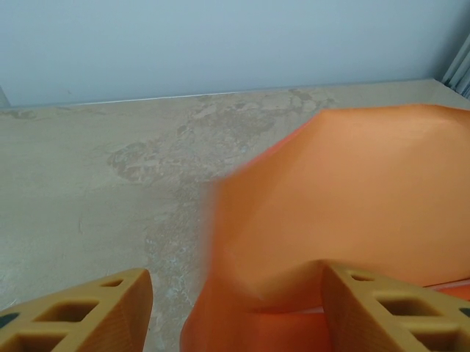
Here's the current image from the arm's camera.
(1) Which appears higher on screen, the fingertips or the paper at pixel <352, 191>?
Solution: the paper at pixel <352, 191>
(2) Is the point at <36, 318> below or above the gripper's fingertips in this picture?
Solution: below
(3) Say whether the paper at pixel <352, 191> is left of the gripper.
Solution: no
